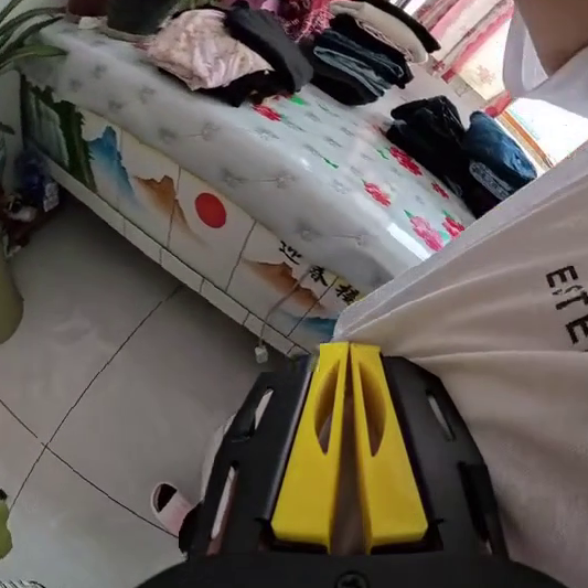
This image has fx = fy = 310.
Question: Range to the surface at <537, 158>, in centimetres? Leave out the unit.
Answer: 170.8

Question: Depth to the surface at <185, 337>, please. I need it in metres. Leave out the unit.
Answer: 1.223

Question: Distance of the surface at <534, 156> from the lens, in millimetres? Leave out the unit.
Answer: 1696

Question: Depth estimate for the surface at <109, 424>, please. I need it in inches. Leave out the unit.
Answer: 37.6

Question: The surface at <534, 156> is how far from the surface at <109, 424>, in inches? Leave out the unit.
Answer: 112.1

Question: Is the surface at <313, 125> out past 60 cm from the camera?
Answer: Yes.

